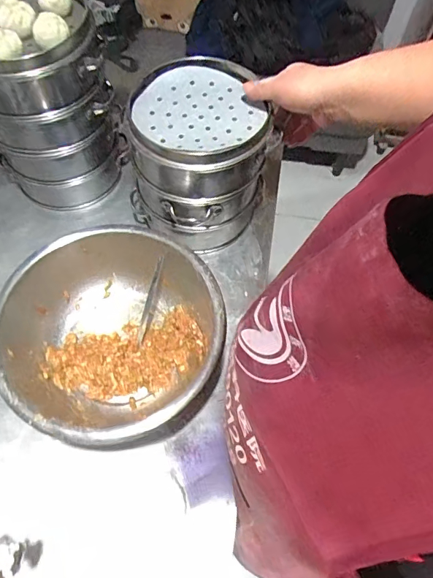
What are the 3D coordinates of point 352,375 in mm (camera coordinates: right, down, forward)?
(66, 43, 203)

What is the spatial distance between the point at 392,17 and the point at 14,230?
1.687 m

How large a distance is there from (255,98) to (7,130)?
35.2 centimetres

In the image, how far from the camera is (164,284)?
0.622 meters

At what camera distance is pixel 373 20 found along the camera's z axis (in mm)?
1691

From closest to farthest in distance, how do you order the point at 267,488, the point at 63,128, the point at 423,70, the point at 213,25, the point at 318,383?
the point at 318,383 → the point at 267,488 → the point at 423,70 → the point at 63,128 → the point at 213,25

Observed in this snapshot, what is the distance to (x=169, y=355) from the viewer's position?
575 mm

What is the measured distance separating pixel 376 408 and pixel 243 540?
35.7 cm

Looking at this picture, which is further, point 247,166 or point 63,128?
point 63,128

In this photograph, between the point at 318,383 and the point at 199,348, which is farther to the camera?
the point at 199,348

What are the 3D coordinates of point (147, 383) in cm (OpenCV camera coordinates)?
(-9.7, 13.2, 56.3)

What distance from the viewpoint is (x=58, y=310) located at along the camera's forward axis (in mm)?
603

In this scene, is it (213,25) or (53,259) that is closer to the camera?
(53,259)

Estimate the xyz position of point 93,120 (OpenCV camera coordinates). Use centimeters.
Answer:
(-18.9, -25.3, 64.9)

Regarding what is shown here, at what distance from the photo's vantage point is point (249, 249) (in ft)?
2.268

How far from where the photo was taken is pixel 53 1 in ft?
1.835

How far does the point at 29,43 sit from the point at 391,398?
2.010 ft

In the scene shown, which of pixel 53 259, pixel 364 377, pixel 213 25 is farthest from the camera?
pixel 213 25

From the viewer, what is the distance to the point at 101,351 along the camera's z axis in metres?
0.568

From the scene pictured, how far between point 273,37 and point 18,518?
1759 mm

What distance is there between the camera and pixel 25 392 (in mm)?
483

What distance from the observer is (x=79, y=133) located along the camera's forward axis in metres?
0.657

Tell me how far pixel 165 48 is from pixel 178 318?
1.949 metres
